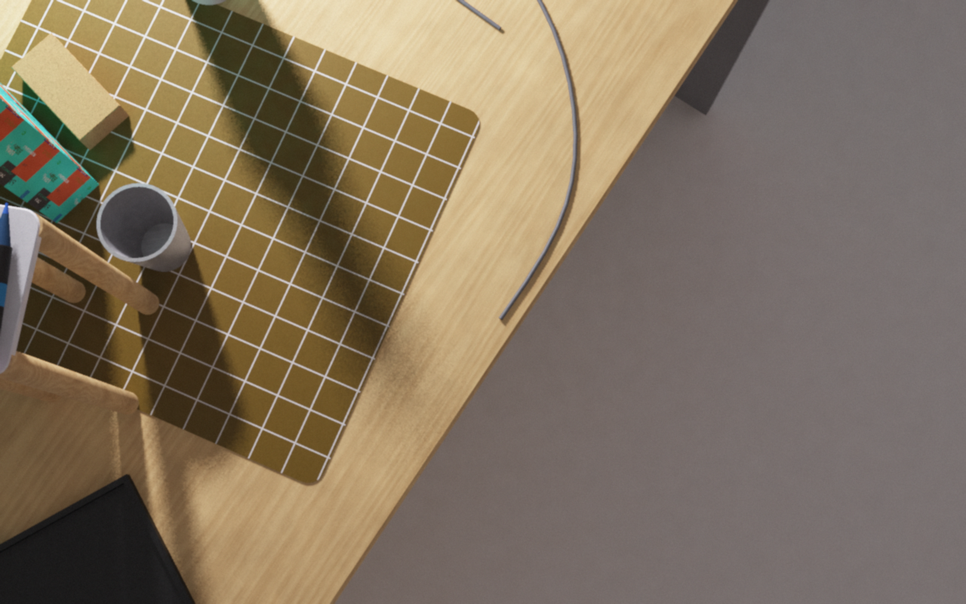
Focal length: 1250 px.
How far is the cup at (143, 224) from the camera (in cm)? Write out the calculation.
Real size: about 7.9 cm
Edge pixels: (99, 210), (189, 239)
Size in the image = sqrt((189 - 99)^2 + (239 - 210)^2) = 95 px
Distance from the camera = focal length * real size / size in the image = 1250 * 7.9 / 95 = 103.9 cm
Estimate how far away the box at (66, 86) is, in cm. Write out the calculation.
Real size: about 10.1 cm
Edge pixels: (31, 49), (109, 133)
Size in the image = sqrt((109 - 31)^2 + (133 - 49)^2) = 115 px
Distance from the camera = focal length * real size / size in the image = 1250 * 10.1 / 115 = 109.8 cm
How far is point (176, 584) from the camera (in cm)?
106.3
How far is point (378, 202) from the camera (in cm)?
113.0
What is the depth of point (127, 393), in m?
1.071
